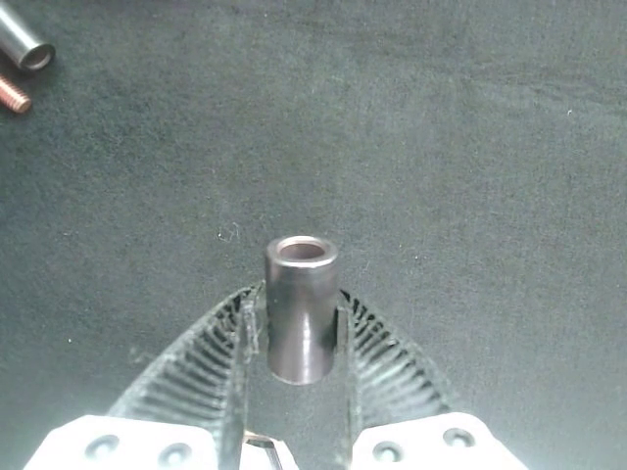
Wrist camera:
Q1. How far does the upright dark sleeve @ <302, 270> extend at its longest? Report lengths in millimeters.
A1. close to 40 millimeters

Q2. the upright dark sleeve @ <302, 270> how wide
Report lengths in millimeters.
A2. Just about 18 millimeters.

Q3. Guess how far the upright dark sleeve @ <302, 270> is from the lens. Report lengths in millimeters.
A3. 108 millimeters, roughly.

